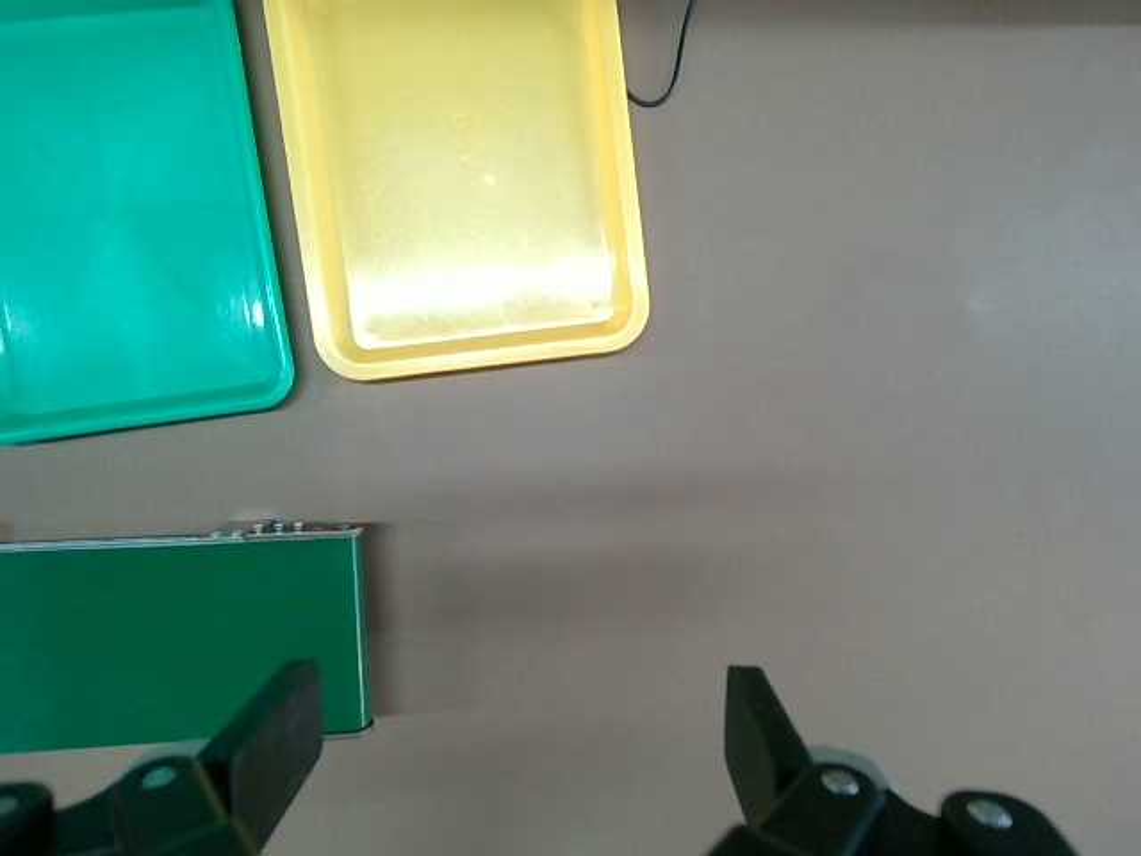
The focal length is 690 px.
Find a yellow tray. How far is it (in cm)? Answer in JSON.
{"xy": [460, 152], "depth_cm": 55.5}
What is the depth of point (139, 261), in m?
0.544
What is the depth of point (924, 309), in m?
0.597
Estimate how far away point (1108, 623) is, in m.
0.635
